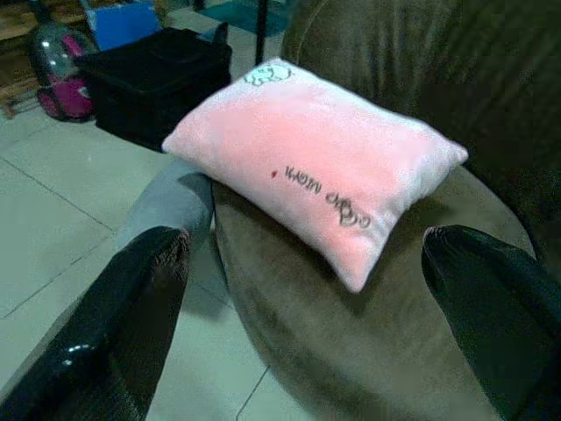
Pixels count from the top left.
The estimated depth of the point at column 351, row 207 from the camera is 0.430 metres.
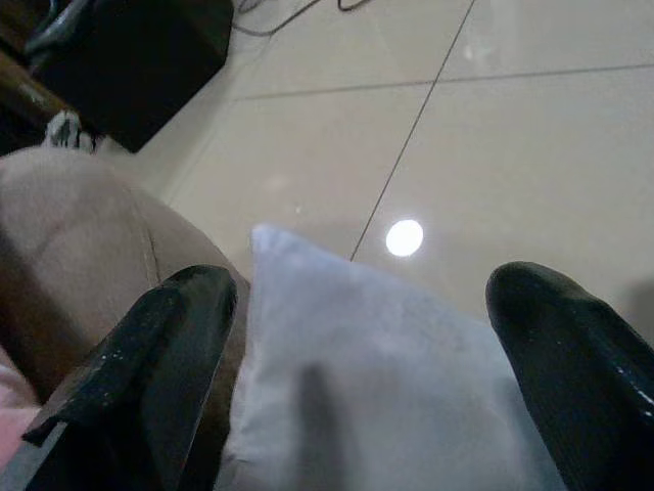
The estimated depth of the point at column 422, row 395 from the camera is 0.149 metres.
